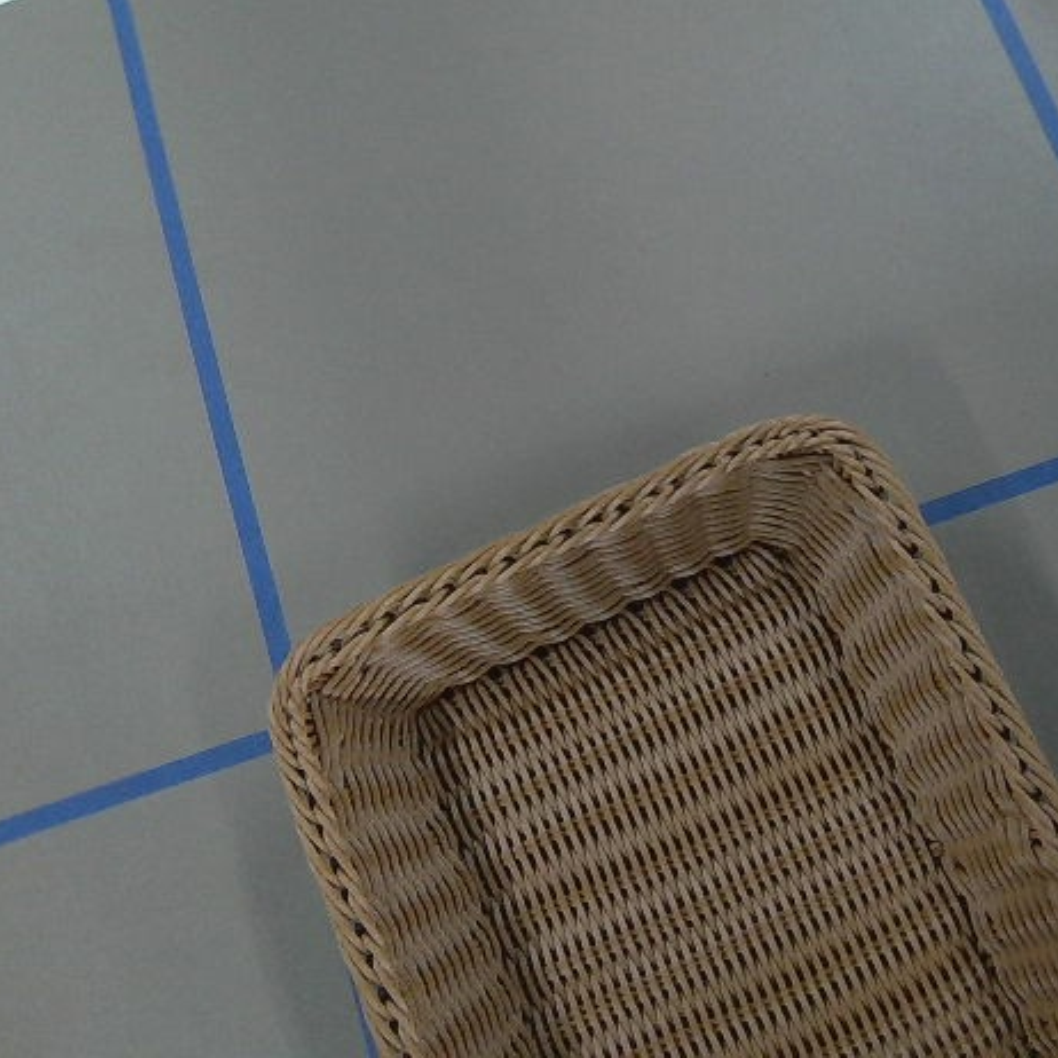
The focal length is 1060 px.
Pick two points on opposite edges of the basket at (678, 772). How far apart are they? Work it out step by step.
True size ≈ 24.5 cm
Edge pixels: (369, 1021), (1020, 717)
Apparent size = √((1020 − 369)² + (1021 − 717)²) = 718 px
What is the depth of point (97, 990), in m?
0.431
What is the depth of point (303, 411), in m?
0.478
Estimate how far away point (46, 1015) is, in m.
0.430
